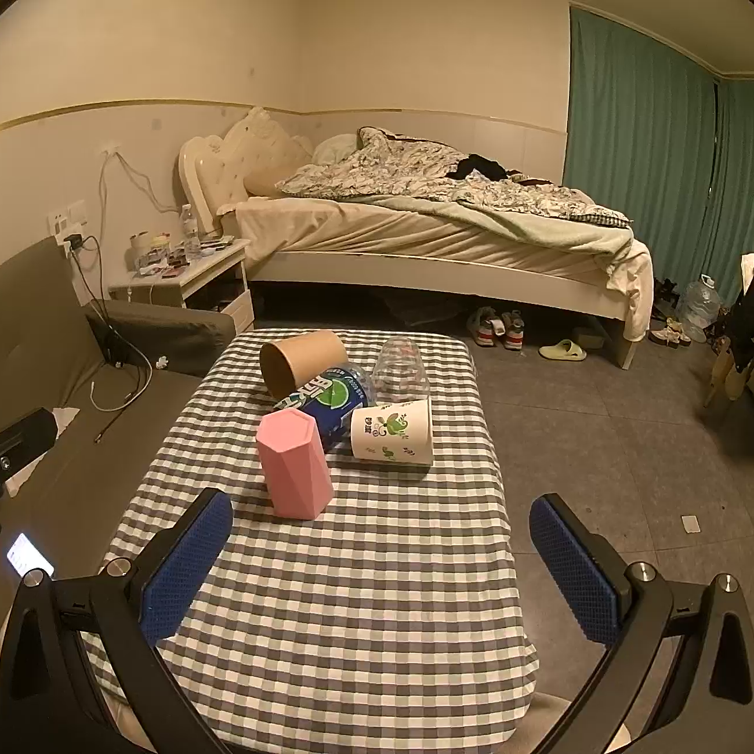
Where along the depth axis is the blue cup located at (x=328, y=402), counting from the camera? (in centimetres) 36.6
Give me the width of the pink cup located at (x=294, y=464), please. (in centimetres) 5.6
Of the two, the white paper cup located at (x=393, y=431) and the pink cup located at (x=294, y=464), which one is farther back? white paper cup
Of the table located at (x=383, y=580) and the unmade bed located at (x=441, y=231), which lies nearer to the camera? table
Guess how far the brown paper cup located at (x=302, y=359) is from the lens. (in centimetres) 40.7
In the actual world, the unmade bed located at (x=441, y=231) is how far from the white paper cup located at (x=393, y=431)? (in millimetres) 1163
